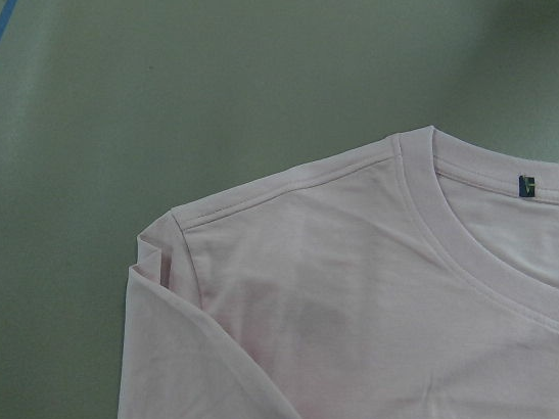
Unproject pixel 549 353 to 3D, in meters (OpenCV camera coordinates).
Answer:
(0.128, 0.068, 0.222)

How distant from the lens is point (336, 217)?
0.259 meters

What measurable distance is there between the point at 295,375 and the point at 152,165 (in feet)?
0.482

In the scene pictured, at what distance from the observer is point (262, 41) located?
312 mm

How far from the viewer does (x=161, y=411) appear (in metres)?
0.221

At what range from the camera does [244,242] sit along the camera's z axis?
258mm

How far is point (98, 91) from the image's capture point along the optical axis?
0.310m

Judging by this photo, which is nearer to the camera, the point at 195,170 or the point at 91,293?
the point at 91,293

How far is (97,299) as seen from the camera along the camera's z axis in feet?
0.838

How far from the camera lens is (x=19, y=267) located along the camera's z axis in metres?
0.268

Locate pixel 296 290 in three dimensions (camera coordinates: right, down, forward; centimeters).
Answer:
(0.9, 4.2, 24.6)

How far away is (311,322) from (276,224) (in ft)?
0.186

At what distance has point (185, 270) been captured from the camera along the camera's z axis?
253mm

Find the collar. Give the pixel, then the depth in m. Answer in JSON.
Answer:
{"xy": [467, 249], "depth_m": 0.245}

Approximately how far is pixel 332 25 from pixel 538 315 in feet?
0.690

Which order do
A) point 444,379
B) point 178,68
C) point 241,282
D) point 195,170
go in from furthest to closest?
point 178,68 > point 195,170 > point 241,282 > point 444,379

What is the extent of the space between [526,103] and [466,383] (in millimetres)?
162

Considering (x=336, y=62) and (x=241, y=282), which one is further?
(x=336, y=62)
